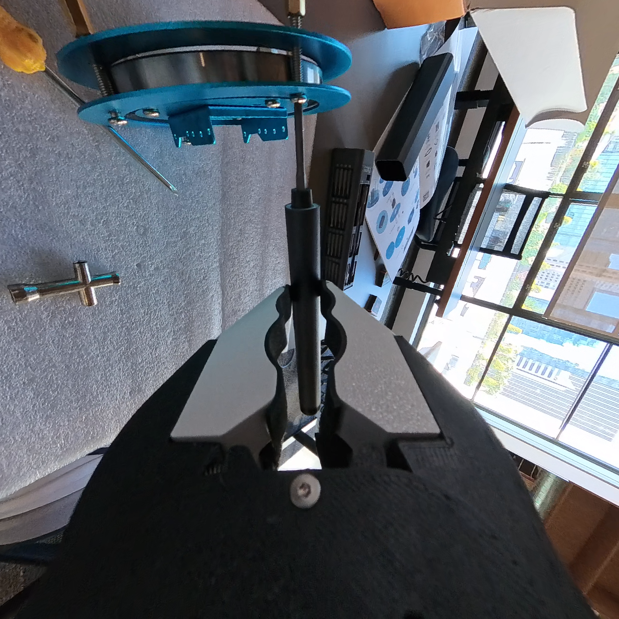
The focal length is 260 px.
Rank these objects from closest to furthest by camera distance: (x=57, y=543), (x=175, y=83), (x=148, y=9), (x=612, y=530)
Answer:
1. (x=175, y=83)
2. (x=148, y=9)
3. (x=57, y=543)
4. (x=612, y=530)

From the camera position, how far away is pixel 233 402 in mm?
72

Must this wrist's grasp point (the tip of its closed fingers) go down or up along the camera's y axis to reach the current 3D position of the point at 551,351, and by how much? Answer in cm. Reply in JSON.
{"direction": "down", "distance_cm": 45.1}

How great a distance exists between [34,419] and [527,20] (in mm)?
531

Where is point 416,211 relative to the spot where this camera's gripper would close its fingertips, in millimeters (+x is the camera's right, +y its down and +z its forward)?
(243, -207, 431)

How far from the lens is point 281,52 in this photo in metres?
0.083

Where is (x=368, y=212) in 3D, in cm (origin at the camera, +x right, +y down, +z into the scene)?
(9.6, -15.8, 42.4)

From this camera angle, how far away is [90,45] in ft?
0.232

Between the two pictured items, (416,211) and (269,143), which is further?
(416,211)

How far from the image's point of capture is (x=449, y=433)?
0.210ft

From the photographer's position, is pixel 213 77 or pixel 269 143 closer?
pixel 213 77

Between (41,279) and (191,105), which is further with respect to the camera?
(41,279)

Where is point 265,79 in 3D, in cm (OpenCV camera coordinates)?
(-1.4, -7.4, 8.3)

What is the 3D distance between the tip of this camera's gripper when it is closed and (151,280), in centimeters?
11.4

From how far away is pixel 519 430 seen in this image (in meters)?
2.816

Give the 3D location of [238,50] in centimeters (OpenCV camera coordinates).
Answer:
(-2.2, -7.8, 7.8)

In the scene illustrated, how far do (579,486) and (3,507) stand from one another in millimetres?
3556

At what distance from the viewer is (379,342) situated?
93mm

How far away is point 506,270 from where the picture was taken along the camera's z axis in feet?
9.480

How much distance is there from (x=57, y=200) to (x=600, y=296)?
372.8 cm

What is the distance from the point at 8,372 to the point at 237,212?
17.5cm

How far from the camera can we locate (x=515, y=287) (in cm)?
285.4

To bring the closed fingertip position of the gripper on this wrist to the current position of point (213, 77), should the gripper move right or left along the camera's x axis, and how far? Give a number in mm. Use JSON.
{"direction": "left", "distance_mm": 27}

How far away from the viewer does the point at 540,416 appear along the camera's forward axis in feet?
9.250

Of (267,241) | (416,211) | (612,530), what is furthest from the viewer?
(612,530)

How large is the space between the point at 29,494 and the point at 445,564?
0.344m

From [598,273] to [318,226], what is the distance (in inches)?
142.80
